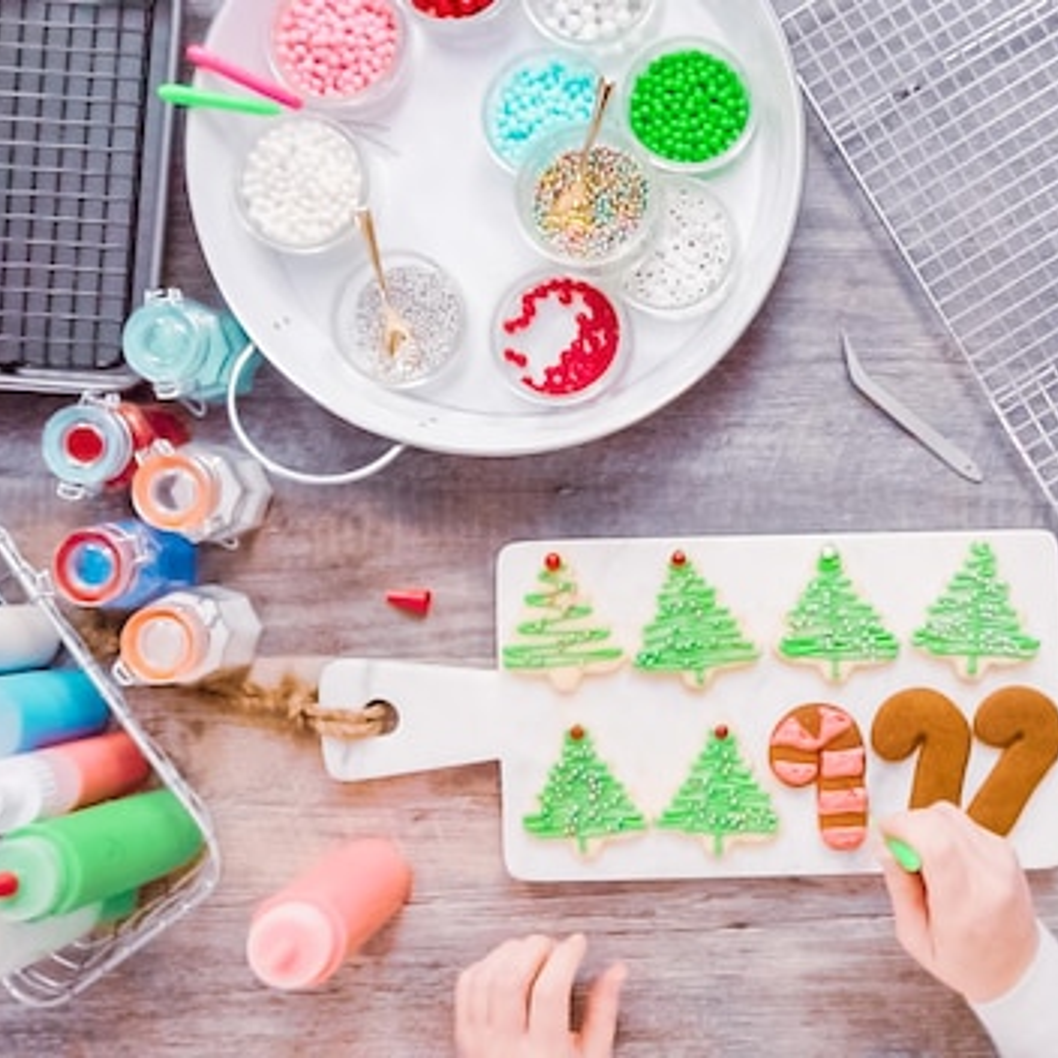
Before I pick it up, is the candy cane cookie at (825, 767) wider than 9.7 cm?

no

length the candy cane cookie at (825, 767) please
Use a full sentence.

Measured along its longest side, the candy cane cookie at (825, 767) is about 9 cm.

